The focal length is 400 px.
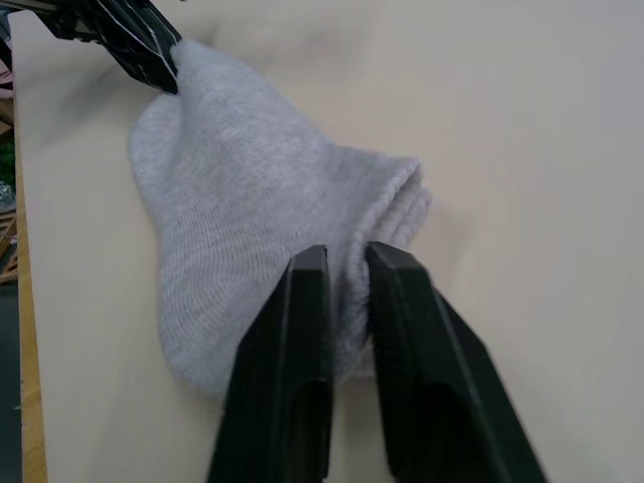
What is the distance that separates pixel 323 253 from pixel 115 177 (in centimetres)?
15.8

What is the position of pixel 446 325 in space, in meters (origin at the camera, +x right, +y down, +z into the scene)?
(0.020, 0.015, 0.065)

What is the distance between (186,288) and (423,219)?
0.244 ft

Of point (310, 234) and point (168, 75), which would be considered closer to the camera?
point (310, 234)

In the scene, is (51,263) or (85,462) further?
(51,263)

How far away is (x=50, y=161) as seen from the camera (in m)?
0.231

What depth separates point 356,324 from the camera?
81 mm

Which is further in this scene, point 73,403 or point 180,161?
point 180,161

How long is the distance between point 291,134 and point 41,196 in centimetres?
14.9

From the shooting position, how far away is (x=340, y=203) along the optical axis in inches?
4.56

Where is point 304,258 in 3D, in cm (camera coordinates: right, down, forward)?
(-0.4, 0.4, 7.8)

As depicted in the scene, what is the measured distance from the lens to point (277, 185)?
0.128m

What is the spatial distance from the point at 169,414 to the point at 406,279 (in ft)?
0.264

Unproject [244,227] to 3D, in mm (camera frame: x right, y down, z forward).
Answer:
(-25, -3, 125)

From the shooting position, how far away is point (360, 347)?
0.082 metres

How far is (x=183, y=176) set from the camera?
15.8cm

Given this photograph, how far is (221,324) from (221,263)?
20 mm

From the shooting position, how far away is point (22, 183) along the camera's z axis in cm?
21.9

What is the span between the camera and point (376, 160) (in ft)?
0.401

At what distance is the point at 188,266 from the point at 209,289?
1.4 centimetres

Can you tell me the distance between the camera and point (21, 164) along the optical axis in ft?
0.775
